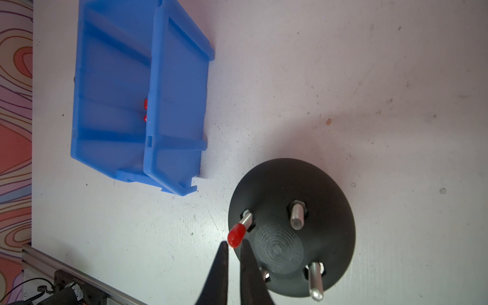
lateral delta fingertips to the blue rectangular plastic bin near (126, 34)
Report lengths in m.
Left: 0.174 meters
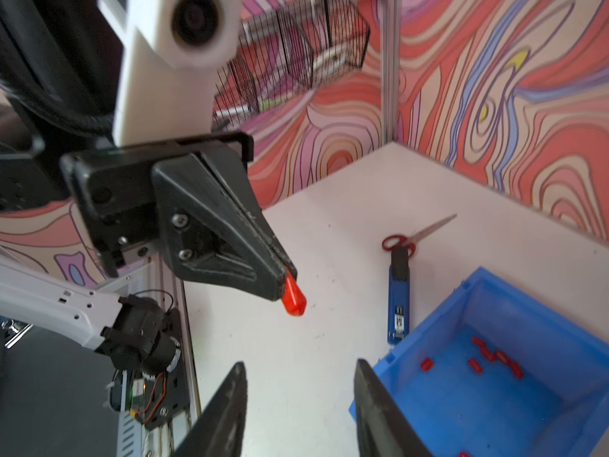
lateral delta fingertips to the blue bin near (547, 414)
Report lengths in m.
Right: 0.301 meters
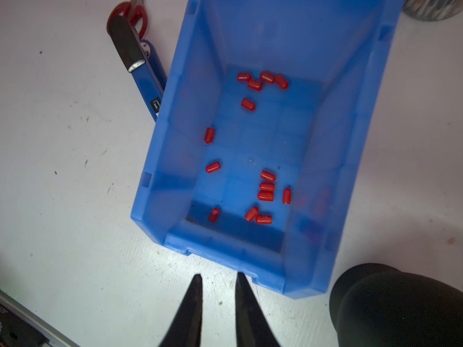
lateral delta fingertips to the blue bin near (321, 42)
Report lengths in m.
Right: 0.100 meters
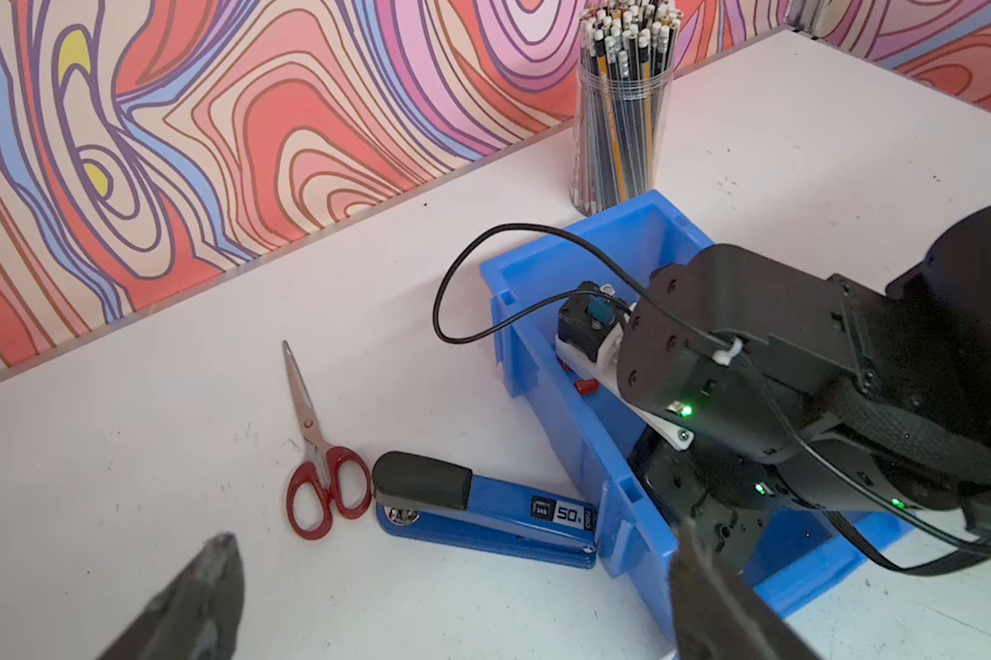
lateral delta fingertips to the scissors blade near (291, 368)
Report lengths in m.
Left: 0.141 meters
